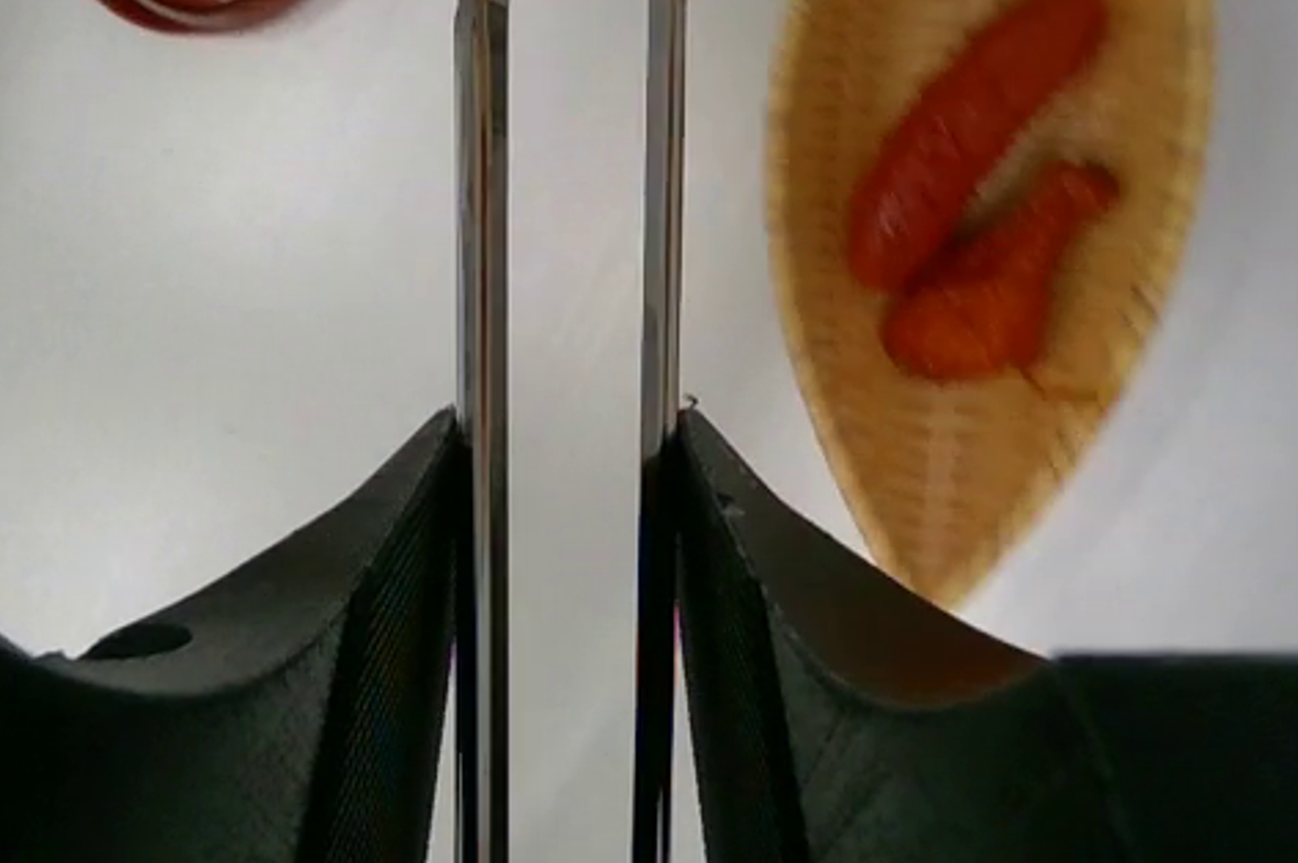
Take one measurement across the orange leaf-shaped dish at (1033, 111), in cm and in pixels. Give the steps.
Actual size ~ 10.6 cm
Opposite edges: (772, 96), (1209, 122)
Size in pixels = sqrt((1209 - 772)**2 + (122 - 96)**2) = 438 px
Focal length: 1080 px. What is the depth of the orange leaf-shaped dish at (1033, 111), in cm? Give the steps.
Depth = focal length * actual size / size in pixels = 1080 * 10.6 / 438 = 26.1 cm
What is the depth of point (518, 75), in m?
0.34
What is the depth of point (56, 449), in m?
0.43
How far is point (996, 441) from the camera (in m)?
0.29
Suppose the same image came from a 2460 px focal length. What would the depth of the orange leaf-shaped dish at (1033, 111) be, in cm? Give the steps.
Depth = focal length * actual size / size in pixels = 2460 * 10.6 / 438 = 59.5 cm
